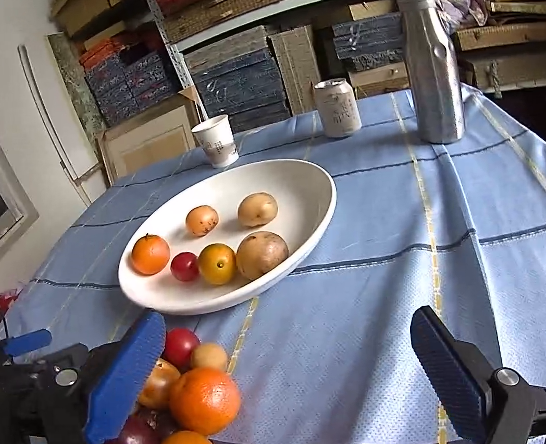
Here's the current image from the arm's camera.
As for point (47,192) and point (262,261), the farther away is point (47,192).
The distance of point (503,272) from point (163,38) is about 155.9 cm.
The camera sees point (163,38) at a depth of 126.7 cm.
